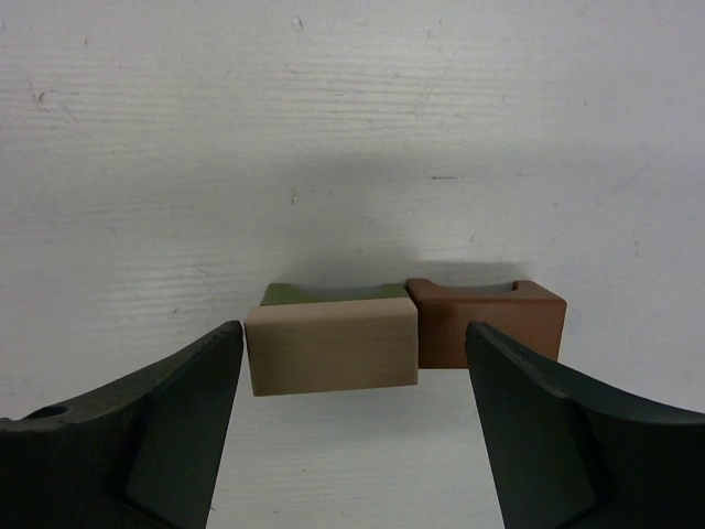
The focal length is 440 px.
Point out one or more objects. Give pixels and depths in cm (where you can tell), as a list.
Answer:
- tan block (332, 351): 14.7 cm
- olive-green block (332, 293)
- wood block tower (402, 324): 14.7 cm
- reddish-brown block (490, 322)
- table (353, 110): 16.7 cm

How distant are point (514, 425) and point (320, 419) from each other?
0.118 meters

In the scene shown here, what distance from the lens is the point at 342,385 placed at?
0.494 feet

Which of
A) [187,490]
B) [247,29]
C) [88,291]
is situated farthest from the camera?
[88,291]

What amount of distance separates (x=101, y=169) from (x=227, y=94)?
0.185 feet

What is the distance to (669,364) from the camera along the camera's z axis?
0.208 meters

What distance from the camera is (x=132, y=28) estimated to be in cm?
15.3

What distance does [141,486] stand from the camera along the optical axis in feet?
0.255

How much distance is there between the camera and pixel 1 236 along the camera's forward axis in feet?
0.551

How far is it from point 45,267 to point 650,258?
258mm

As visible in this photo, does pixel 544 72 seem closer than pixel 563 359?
Yes

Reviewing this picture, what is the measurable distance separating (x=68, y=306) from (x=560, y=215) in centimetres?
21.0

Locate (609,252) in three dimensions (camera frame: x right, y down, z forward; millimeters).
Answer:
(110, -8, 190)

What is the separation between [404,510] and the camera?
8.63 inches

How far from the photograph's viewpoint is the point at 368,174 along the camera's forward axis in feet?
0.570

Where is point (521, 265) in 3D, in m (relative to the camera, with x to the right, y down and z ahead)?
(0.070, -0.003, 0.189)

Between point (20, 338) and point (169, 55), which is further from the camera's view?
point (20, 338)

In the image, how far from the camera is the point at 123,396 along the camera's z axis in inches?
3.30
